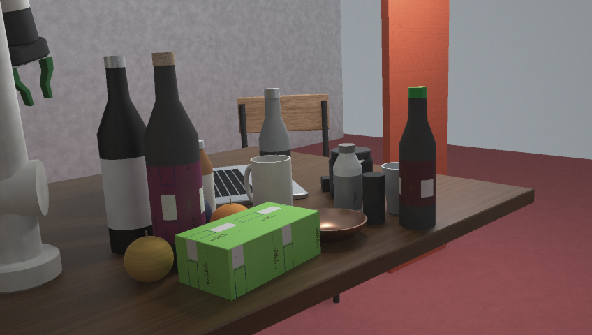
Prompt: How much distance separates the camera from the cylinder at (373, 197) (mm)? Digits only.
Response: 887

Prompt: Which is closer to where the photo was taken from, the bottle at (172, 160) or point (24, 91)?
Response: bottle at (172, 160)

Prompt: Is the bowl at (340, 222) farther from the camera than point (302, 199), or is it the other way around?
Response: point (302, 199)

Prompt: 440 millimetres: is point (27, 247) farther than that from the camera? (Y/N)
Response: Y

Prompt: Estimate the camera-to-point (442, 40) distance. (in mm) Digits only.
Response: 2517

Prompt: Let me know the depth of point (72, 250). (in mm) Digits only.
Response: 842

